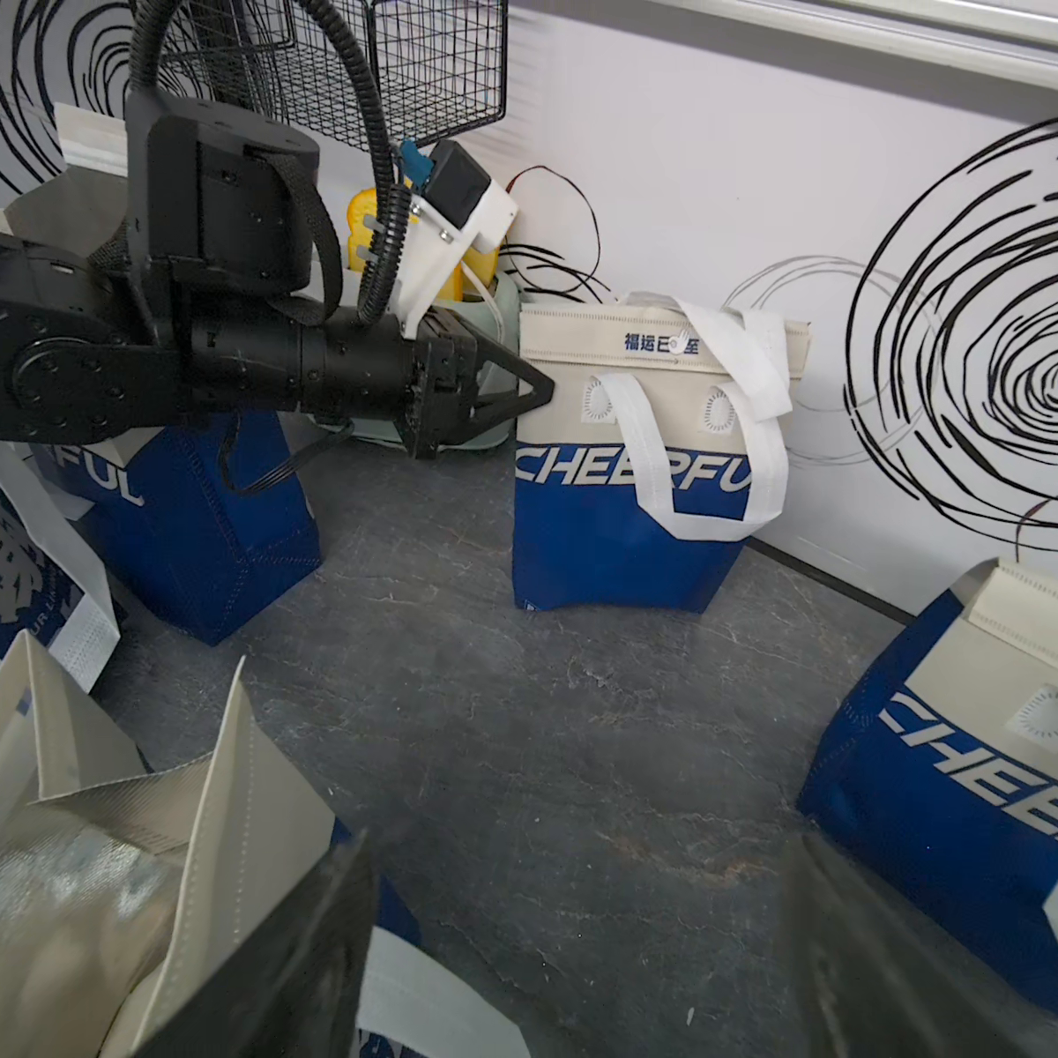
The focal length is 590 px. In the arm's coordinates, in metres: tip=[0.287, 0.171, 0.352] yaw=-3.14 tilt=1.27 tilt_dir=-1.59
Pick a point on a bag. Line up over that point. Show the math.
Bag: at (1050, 718)
Where the gripper would land: below the picture
Gap right in the picture ≈ 0.236 m
Gap up in the picture ≈ 0.114 m
Picture right, in the arm's axes = (cos(yaw), sin(yaw)) = (cos(-3.14), sin(-3.14)) = (-1.000, -0.002)
Picture up, in the arm's axes = (-sin(yaw), cos(yaw)) = (0.002, -1.000)
Move = gap right * picture right + gap up * picture up = 0.236 * (-1.000, -0.002) + 0.114 * (0.002, -1.000) = (-0.236, -0.114) m
New position = tip + move = (0.287, 0.171) + (-0.236, -0.114) = (0.051, 0.057) m
Distance to move = sqrt((-0.236)^2 + (-0.114)^2) = 0.262 m
Lined up already (within 0.02 m)? 0.262 >= 0.02, so no
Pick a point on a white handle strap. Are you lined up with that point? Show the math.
White handle strap: at (768, 460)
Where the gripper would land: below the picture
Gap right in the picture ≈ 0.146 m
Gap up in the picture ≈ 0.310 m
Picture right, in the arm's axes = (cos(yaw), sin(yaw)) = (cos(-3.14), sin(-3.14)) = (-1.000, -0.002)
Picture up, in the arm's axes = (-sin(yaw), cos(yaw)) = (0.002, -1.000)
Move = gap right * picture right + gap up * picture up = 0.146 * (-1.000, -0.002) + 0.310 * (0.002, -1.000) = (-0.145, -0.310) m
New position = tip + move = (0.287, 0.171) + (-0.145, -0.310) = (0.142, -0.139) m
Distance to move = sqrt((-0.145)^2 + (-0.310)^2) = 0.342 m
Lined up (within 0.02 m)? 0.342 >= 0.02, so no
